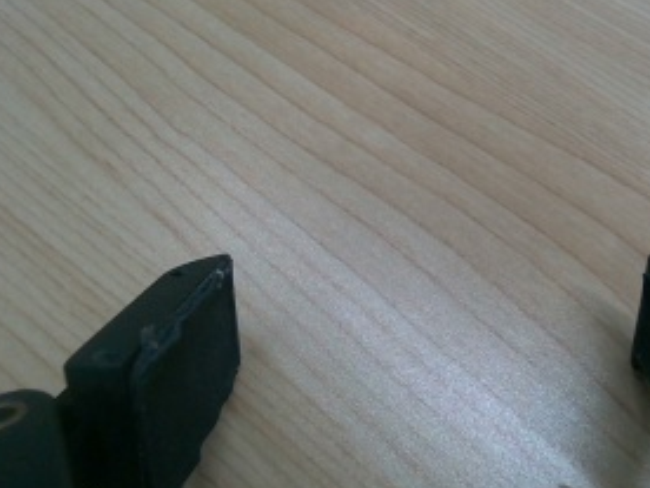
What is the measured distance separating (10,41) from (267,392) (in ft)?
0.44

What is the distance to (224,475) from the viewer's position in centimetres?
9.5

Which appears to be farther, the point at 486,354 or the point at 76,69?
the point at 76,69

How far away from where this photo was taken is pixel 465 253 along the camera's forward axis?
111mm

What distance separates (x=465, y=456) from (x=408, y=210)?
2.14 inches

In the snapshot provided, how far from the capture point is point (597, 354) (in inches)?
3.77

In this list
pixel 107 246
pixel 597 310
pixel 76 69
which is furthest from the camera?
pixel 76 69

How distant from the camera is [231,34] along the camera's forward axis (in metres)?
0.15

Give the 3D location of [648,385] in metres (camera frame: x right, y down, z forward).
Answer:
(0.063, 0.028, 0.092)

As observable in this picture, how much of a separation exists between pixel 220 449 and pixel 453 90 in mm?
103

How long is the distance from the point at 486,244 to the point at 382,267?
0.02 m

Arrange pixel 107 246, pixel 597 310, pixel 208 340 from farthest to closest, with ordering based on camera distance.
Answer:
pixel 107 246 > pixel 597 310 > pixel 208 340

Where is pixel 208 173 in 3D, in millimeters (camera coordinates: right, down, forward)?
(-28, -17, 130)

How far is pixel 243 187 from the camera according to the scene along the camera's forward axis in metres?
0.13

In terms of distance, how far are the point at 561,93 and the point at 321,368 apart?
3.76 inches

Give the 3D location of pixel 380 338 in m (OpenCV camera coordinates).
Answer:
(0.012, 0.019, 0.104)

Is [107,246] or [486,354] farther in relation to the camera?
[107,246]

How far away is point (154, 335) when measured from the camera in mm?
68

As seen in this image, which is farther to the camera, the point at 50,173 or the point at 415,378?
the point at 50,173

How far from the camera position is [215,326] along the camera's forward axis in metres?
0.08

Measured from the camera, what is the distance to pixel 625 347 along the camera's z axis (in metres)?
0.10

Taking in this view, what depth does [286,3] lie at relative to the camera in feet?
0.53
